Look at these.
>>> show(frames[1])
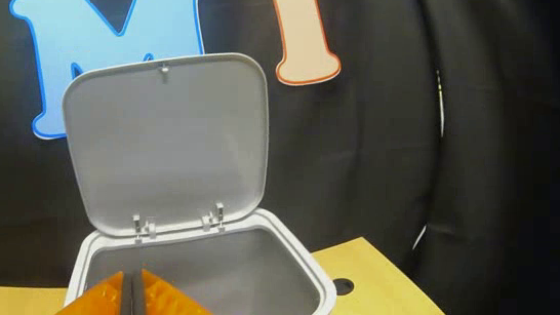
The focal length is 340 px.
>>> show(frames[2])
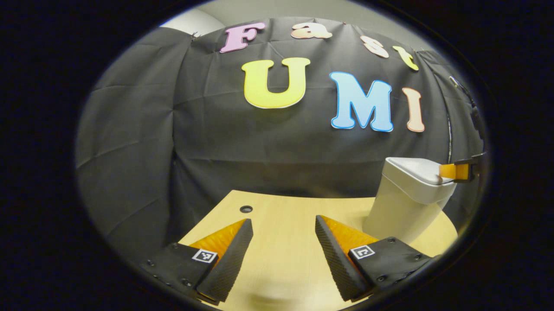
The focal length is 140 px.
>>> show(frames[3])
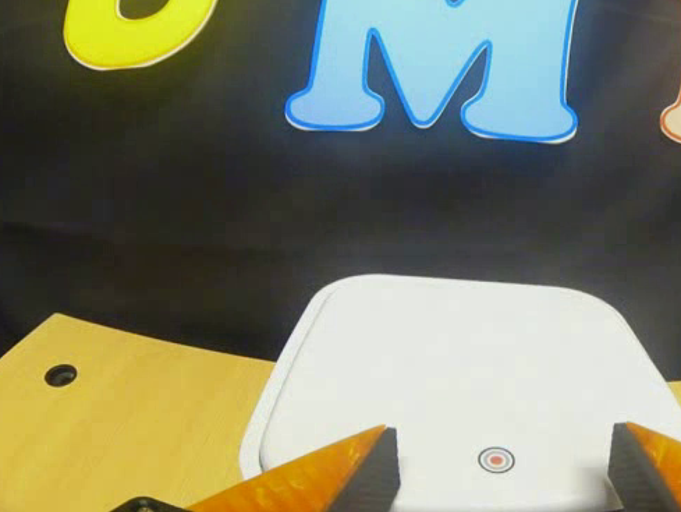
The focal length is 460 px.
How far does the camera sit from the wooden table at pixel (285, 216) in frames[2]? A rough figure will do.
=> The depth is 53cm.
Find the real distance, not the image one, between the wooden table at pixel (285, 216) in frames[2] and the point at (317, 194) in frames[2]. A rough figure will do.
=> Best guess: 24cm.
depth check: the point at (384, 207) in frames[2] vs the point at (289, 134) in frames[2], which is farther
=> Looks like the point at (289, 134) in frames[2].
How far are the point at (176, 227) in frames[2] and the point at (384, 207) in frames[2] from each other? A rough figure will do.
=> Approximately 125cm.
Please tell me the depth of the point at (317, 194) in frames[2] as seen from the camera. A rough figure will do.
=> 68cm.
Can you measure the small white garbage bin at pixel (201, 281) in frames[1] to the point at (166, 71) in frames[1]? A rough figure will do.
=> ~28cm
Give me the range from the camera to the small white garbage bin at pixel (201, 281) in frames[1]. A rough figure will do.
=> About 37cm.
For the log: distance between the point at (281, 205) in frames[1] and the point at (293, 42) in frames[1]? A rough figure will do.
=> It's about 36cm.
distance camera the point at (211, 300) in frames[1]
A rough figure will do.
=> Looks like 39cm.
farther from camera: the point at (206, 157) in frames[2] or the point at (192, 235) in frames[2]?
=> My answer is the point at (206, 157) in frames[2].
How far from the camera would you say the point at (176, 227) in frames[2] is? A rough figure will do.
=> Roughly 72cm from the viewpoint.
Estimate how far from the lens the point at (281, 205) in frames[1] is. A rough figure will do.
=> Around 67cm.
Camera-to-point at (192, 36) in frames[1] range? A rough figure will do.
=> 51cm from the camera.
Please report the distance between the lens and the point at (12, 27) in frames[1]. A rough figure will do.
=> The camera is 35cm from the point at (12, 27) in frames[1].
